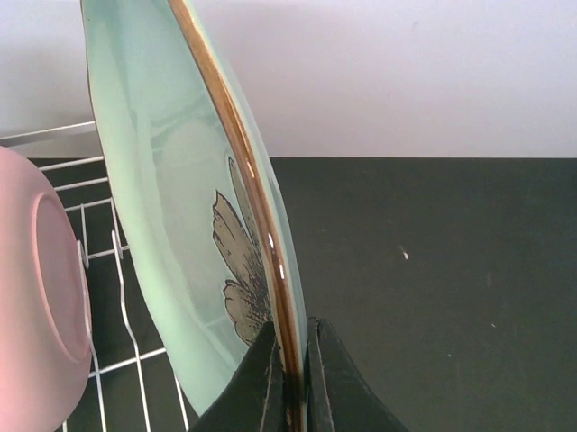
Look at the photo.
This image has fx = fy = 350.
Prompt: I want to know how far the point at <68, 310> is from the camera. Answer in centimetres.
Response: around 23.8 centimetres

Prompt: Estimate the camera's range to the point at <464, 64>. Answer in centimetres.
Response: around 35.2 centimetres

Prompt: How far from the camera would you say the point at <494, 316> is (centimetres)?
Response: around 37.8 centimetres

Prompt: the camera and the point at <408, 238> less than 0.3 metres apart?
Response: no

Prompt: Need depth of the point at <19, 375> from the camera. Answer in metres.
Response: around 0.178 metres

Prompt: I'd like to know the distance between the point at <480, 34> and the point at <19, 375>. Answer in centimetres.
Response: around 42.9 centimetres

